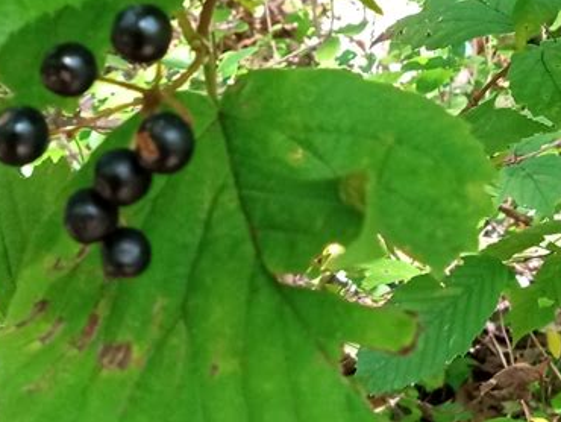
Range to the cluster of black berry at (109, 166) (centimetres)? No need to be exact. Number only.
Answer: 19
Please report the distance between the lens and the ripe black fruit at (18, 135). (in centimetres) No need to be exact. Number only.
Answer: 19
Taking depth into account, what's the distance between the ripe black fruit at (18, 135) and the black berry at (164, 143) (centimetres)? No need to be exact. Number only.
Answer: 2
What depth would a depth sensor at the camera report for the black berry at (164, 143) (centimetres)? No need to be exact. Number only.
Answer: 19
Checking: how far is the spot at pixel (190, 311) from my camera right now (centimetres)? No need to be exact. Number only.
Answer: 19
Tell me the distance from the camera to the spot at pixel (297, 342). (in centimetres) No need to be exact. Number only.
Answer: 19
